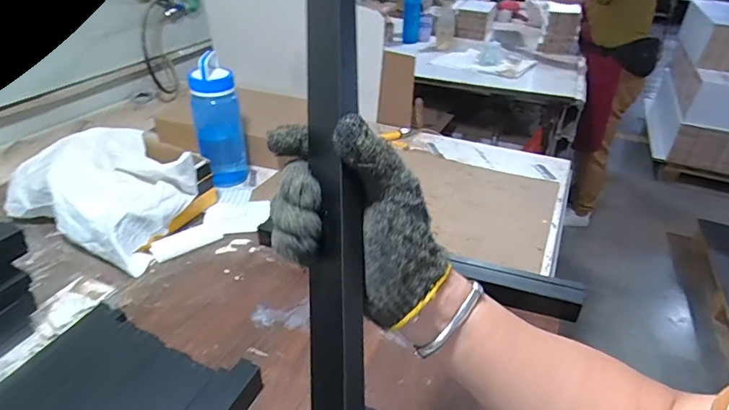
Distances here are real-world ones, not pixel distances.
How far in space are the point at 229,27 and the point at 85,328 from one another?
1.109 meters

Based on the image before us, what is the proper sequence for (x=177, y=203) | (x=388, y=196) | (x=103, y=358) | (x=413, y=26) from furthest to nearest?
(x=413, y=26) > (x=177, y=203) > (x=103, y=358) > (x=388, y=196)

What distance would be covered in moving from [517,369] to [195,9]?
5.616ft

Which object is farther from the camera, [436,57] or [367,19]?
[436,57]

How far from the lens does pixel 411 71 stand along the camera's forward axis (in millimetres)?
1289

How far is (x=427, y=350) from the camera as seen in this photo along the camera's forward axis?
30.4 cm

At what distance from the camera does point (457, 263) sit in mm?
758

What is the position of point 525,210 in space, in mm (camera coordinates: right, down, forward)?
(364, 12, 1026)

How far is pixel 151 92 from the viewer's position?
149.4cm

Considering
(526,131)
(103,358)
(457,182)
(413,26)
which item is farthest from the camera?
(526,131)

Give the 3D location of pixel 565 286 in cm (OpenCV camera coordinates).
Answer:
(31.6, 12.9, 71.5)

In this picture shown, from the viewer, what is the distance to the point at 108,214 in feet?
2.571

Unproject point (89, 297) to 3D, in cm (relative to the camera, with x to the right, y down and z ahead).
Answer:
(-41.3, 13.8, 68.3)

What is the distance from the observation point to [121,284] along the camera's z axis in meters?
0.771

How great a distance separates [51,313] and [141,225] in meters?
0.201

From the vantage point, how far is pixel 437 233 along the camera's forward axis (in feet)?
3.162

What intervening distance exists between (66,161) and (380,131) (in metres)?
0.836

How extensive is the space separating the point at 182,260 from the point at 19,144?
76.3 centimetres

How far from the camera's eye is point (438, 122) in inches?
88.63

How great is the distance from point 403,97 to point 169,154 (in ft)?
2.247

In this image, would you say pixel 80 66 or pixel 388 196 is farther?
pixel 80 66

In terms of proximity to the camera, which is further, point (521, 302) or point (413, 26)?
point (413, 26)

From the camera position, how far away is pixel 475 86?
1845 millimetres
